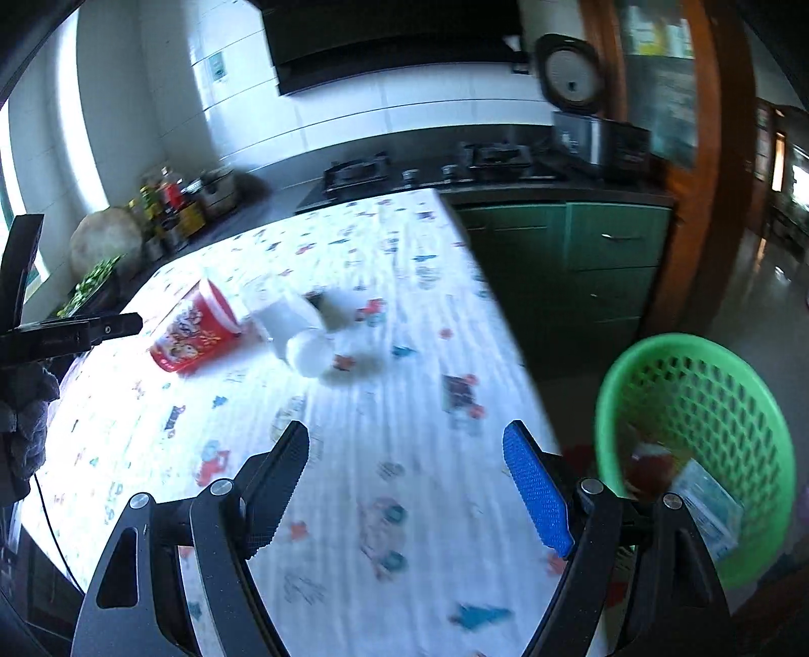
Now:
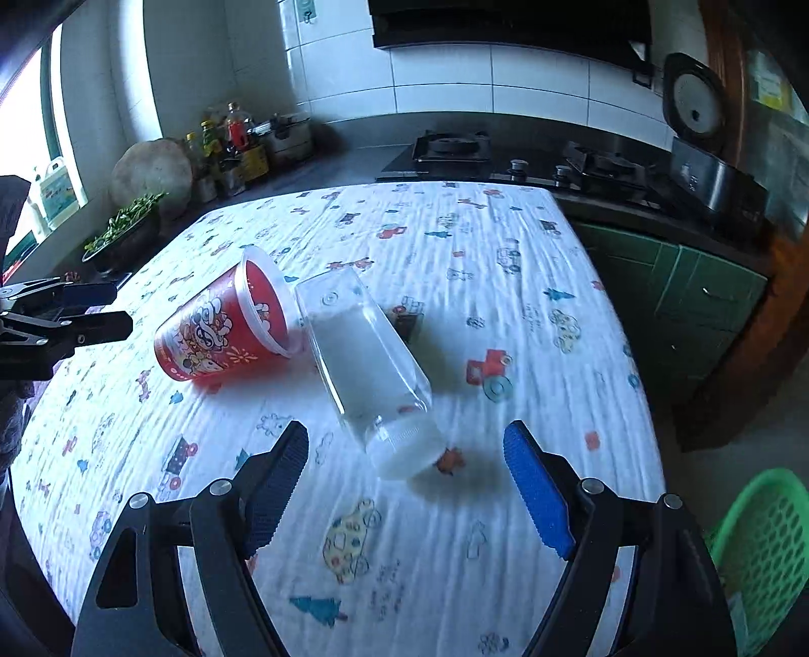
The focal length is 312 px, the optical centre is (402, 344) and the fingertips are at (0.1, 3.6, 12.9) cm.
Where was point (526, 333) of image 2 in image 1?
[396, 285]
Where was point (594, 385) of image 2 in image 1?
[447, 302]
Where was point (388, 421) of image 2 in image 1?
[295, 335]
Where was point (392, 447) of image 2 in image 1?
[298, 347]
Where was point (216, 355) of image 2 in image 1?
[192, 339]
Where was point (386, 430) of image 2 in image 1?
[293, 339]
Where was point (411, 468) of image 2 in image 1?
[315, 363]
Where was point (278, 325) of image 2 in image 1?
[232, 317]
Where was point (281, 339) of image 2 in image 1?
[235, 323]
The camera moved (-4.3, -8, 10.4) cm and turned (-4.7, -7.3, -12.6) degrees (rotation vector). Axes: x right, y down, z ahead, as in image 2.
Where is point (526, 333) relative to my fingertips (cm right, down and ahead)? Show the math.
Same point in image 1: (396, 285)
Lens distortion: too large to triangulate
Depth ≈ 23.3 cm
Right of the camera ≈ 9.7 cm
Down from the camera ≈ -0.8 cm
From the fingertips = (right, down, depth) − fingertips = (9.7, -0.8, 23.3) − (0.1, 3.6, 12.9) = (9.6, -4.4, 10.4) cm
Between the fingers? no
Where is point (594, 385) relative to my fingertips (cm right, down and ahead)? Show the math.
Same point in image 1: (447, 302)
Lens distortion: too large to triangulate
Depth ≈ 19.1 cm
Right of the camera ≈ 13.7 cm
Down from the camera ≈ 3.0 cm
From the fingertips = (right, down, depth) − fingertips = (13.7, 3.0, 19.1) − (0.1, 3.6, 12.9) = (13.6, -0.6, 6.2) cm
Between the fingers? no
